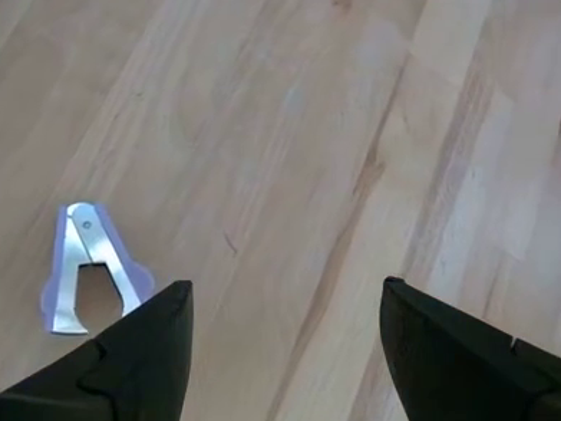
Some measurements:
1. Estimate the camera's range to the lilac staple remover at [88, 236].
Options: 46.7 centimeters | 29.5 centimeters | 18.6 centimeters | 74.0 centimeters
18.6 centimeters
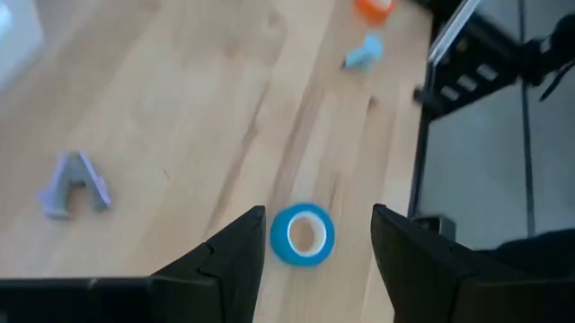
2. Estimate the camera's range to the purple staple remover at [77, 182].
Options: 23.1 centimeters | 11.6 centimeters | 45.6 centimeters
23.1 centimeters
